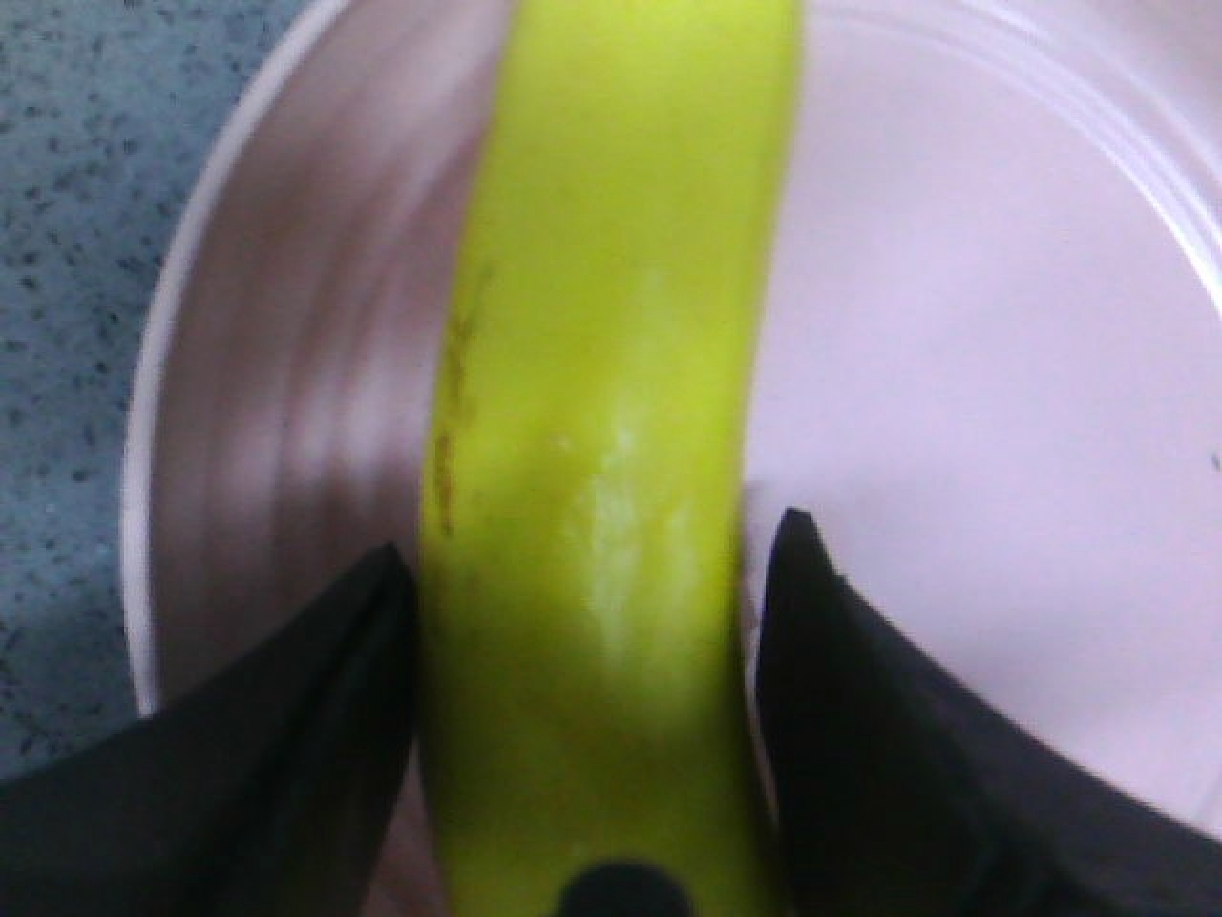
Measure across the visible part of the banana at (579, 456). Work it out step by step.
Actual size ≈ 3.6 cm
Opposite edges: (428, 454), (739, 460)
Size in the image = sqrt((739 - 428)^2 + (460 - 454)^2) = 311 px
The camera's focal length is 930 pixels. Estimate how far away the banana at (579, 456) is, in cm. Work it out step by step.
Distance = focal length * actual size / size in the image = 930 * 3.6 / 311 = 10.8 cm
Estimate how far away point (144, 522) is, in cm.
10.8
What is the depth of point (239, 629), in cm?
12.0
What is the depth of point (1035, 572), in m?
0.15
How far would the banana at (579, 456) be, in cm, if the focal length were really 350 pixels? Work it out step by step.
Distance = focal length * actual size / size in the image = 350 * 3.6 / 311 = 4.1 cm
